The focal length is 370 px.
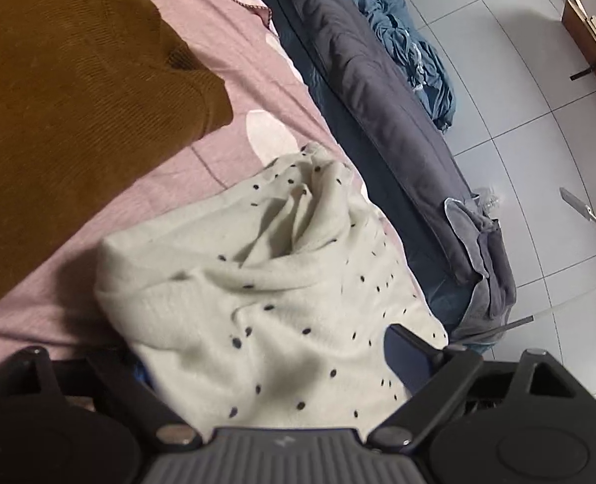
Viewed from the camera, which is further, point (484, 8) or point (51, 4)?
point (484, 8)

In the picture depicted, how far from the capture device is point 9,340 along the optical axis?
77 mm

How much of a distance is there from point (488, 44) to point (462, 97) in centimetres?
27.6

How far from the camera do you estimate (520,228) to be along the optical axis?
125.2cm

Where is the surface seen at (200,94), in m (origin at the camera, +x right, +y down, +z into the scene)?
(-0.047, -0.072, 0.165)

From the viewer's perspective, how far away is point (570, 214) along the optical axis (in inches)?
45.12

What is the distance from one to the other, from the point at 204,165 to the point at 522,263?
4.715ft

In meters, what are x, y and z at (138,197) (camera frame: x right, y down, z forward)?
(-0.060, -0.017, 0.130)

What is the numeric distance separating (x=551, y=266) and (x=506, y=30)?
3.229 feet

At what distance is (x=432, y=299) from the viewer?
0.763 metres

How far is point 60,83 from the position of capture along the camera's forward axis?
3.54 inches

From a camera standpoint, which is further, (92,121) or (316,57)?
(316,57)

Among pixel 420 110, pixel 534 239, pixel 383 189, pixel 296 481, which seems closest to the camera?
pixel 296 481

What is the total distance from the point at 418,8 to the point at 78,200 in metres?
1.712

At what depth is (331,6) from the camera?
82.8 centimetres

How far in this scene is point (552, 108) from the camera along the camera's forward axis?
113.9 centimetres

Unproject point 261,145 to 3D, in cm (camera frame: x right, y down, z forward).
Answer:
(-2.2, -6.1, 22.5)

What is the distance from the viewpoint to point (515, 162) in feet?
4.072

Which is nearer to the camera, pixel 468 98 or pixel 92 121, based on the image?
pixel 92 121

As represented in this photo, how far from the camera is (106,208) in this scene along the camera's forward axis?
4.58 inches

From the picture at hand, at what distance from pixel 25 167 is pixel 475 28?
167.4cm

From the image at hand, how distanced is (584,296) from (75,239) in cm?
157.7

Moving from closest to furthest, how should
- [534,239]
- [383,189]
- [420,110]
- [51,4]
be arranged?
[51,4] → [383,189] → [420,110] → [534,239]
